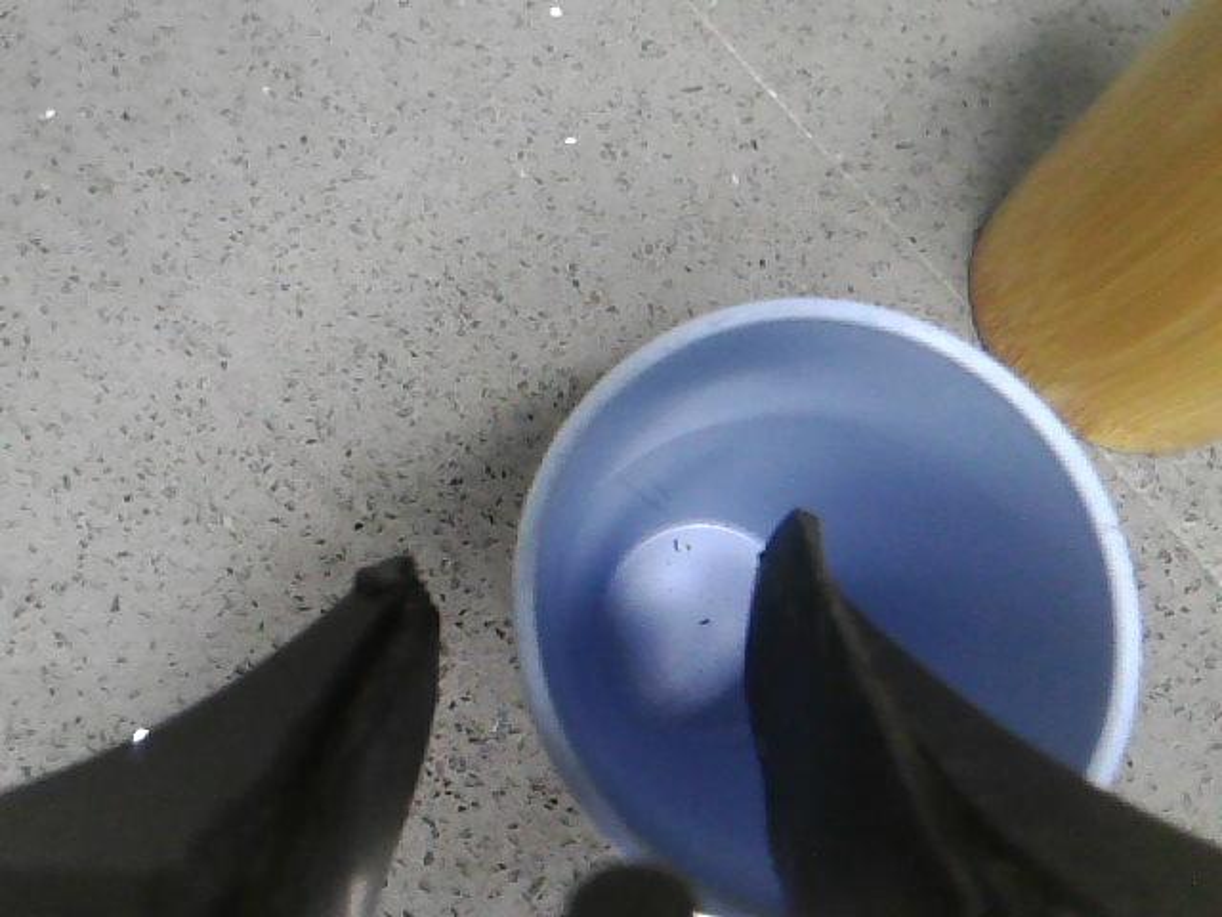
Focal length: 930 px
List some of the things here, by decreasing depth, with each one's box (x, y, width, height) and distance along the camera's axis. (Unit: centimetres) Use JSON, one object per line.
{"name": "brown wooden cylinder", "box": [970, 0, 252, 451], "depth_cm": 19.2}
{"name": "blue plastic cup", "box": [516, 300, 624, 615], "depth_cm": 14.2}

